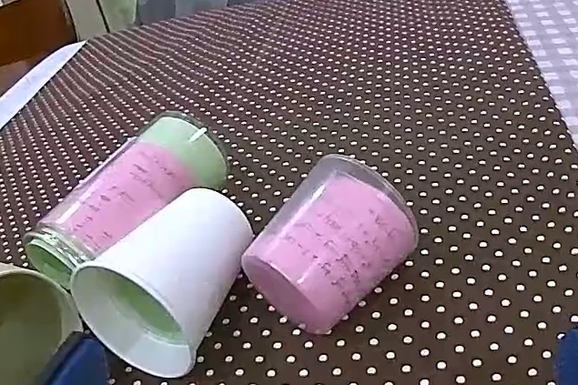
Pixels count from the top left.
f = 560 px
The white paper cup at [153, 293] has a depth from the camera of 23.2 cm.
A grasp on the white paper cup at [153, 293] requires a jaw opening of about 6.1 cm.
